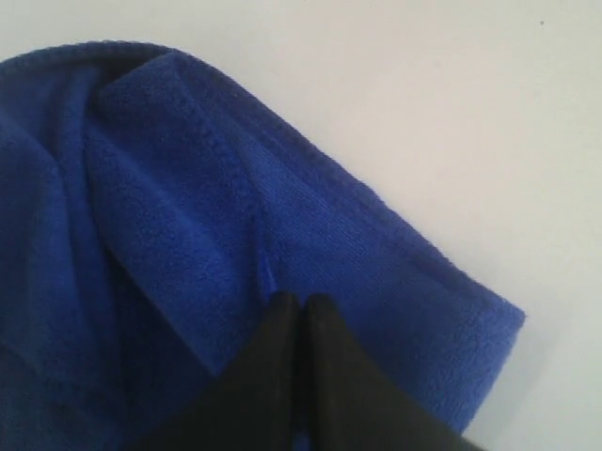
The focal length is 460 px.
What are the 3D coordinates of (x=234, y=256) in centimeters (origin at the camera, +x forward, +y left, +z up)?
(14.4, 2.1, -1.5)

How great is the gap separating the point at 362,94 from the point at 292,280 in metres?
0.076

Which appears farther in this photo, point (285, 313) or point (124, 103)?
point (124, 103)

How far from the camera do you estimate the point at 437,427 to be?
0.064 m

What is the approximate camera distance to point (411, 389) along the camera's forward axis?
130mm

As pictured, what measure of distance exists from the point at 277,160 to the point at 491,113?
2.97 inches

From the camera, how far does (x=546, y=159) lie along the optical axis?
0.496ft

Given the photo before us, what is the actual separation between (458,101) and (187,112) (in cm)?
9.4

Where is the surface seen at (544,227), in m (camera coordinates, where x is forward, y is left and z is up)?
(0.145, -0.075, -0.006)

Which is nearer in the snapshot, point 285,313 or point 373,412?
point 373,412

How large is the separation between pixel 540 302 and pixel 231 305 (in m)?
0.092

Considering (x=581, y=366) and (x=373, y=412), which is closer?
(x=373, y=412)

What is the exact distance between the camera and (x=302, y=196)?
0.148m

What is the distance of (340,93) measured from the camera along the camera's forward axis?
0.572ft

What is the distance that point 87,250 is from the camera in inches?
5.92

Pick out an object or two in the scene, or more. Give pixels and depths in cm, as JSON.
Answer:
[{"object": "blue towel", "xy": [168, 206], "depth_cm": 14.9}]

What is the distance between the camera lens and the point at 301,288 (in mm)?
142

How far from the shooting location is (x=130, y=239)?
0.146m
